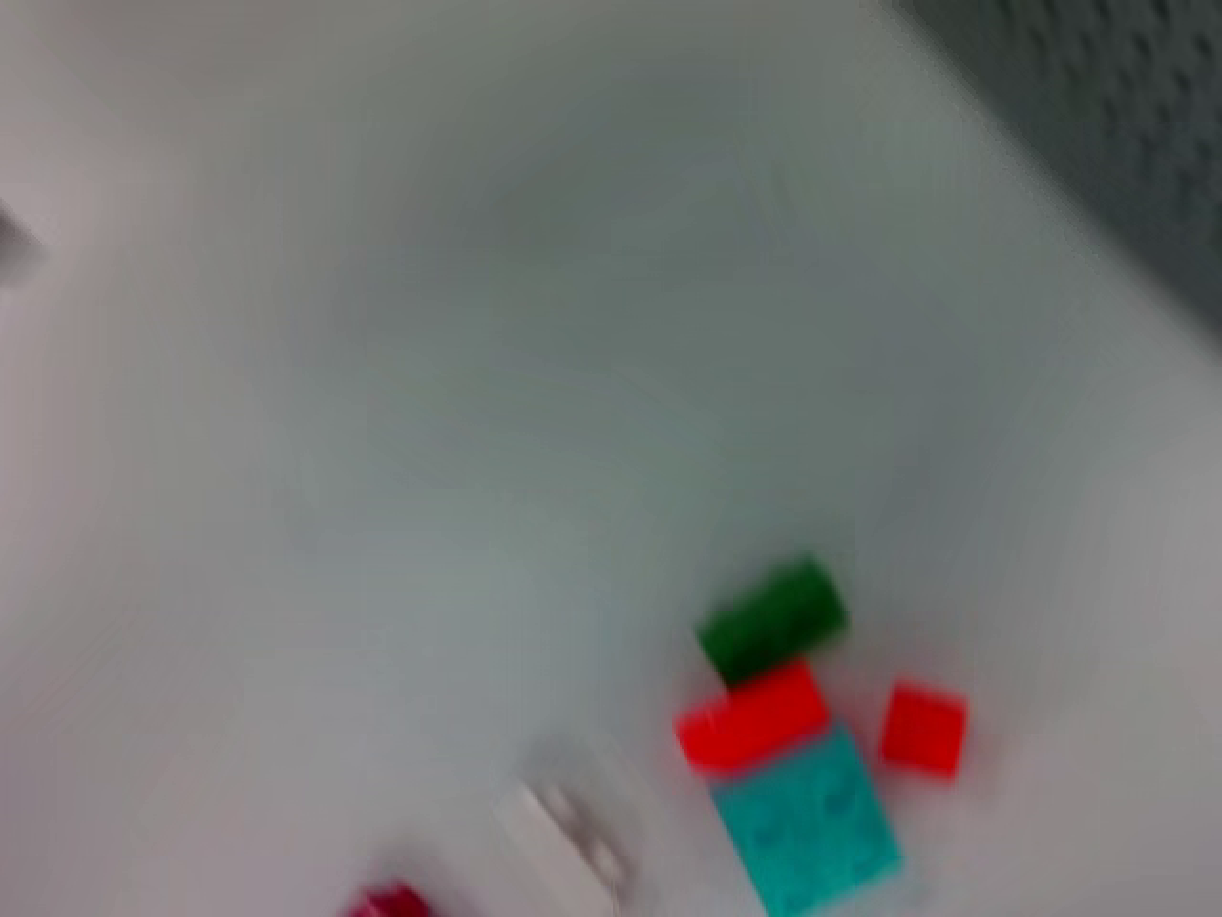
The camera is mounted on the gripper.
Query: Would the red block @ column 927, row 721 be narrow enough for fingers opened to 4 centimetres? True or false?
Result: true
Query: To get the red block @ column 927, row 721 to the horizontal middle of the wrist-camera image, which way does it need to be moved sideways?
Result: left
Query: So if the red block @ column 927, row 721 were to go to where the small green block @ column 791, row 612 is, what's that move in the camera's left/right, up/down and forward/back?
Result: left: 2.8 centimetres, up: 2.3 centimetres, forward: 0.9 centimetres
